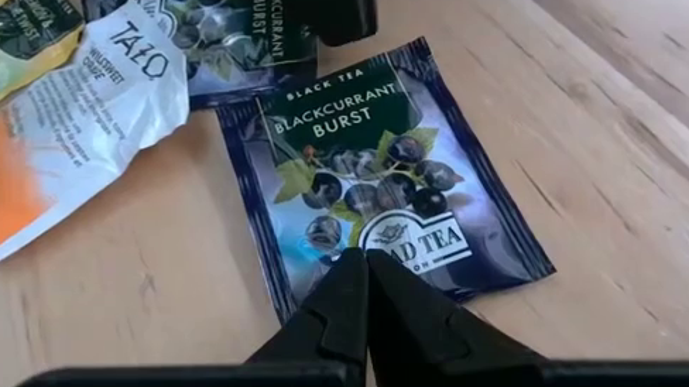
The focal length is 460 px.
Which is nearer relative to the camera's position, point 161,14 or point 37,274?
point 37,274

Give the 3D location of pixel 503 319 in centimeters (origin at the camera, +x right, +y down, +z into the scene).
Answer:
(3.2, 2.5, 9.3)

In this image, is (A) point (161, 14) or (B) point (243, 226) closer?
(B) point (243, 226)

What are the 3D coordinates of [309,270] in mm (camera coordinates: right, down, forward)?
(-7, 16, 96)

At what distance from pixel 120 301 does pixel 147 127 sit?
0.043m

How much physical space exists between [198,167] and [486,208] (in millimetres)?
67

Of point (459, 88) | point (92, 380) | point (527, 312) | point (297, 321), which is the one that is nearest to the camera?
point (92, 380)

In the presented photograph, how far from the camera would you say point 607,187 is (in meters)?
0.107

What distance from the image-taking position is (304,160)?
0.350 ft

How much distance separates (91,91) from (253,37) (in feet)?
0.148

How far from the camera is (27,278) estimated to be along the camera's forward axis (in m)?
0.100

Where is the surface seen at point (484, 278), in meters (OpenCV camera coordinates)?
(0.029, 0.018, 0.096)

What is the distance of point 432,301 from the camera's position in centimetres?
7.7

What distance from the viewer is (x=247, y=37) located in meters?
0.125

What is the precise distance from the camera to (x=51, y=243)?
0.100 meters

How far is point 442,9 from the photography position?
13.4cm

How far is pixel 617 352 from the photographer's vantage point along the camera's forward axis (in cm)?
9.0

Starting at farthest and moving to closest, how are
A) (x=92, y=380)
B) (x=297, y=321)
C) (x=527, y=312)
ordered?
(x=527, y=312)
(x=297, y=321)
(x=92, y=380)

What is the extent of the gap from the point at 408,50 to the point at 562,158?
0.157 feet

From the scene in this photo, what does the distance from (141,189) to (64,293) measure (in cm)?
2.7

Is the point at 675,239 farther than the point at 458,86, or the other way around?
the point at 458,86

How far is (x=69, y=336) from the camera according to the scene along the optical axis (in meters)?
0.091

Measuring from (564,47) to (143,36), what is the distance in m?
0.116
